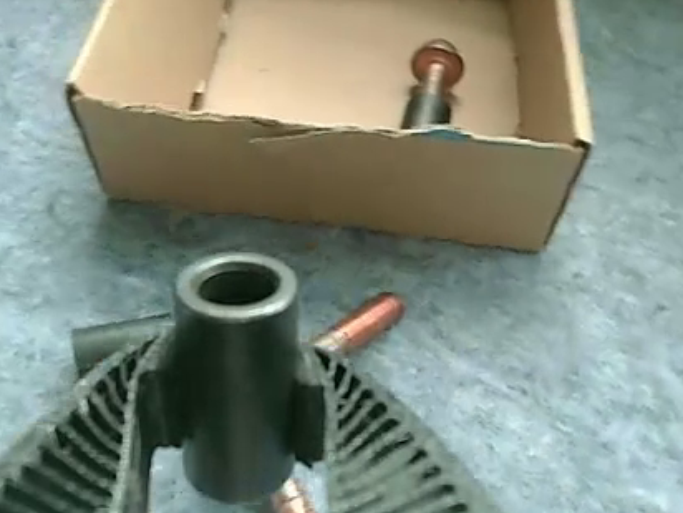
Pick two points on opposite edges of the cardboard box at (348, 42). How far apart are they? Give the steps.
Physical span: about 15.4 cm
Edge pixels: (100, 12), (583, 71)
Span in the image = sqrt((583 - 100)^2 + (71 - 12)^2) = 487 px
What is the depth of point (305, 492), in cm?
19.9
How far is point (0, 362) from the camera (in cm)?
22.4
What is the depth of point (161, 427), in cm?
10.9
